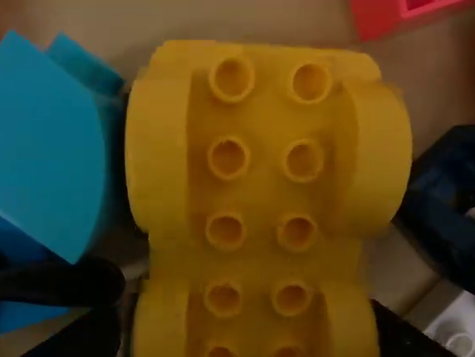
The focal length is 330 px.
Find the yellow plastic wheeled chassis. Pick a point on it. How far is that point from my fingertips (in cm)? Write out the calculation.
Where the fingertips would meet: pixel (238, 320), depth ≈ 9.5 cm
Yellow plastic wheeled chassis: pixel (261, 195), depth ≈ 7.0 cm
Forward = object depth − fingertip depth = 7.0 − 9.5 = -2.5 cm
Right of the fingertips ≈ 0.5 cm
Down from the fingertips ≈ -3.6 cm
Total distance = √(forward² + right² + down²) = √((-2.5)² + 0.5² + (-3.6)²) = 4.4 cm
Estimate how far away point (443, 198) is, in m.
0.093
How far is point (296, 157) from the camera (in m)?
0.069
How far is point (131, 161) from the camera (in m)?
0.061
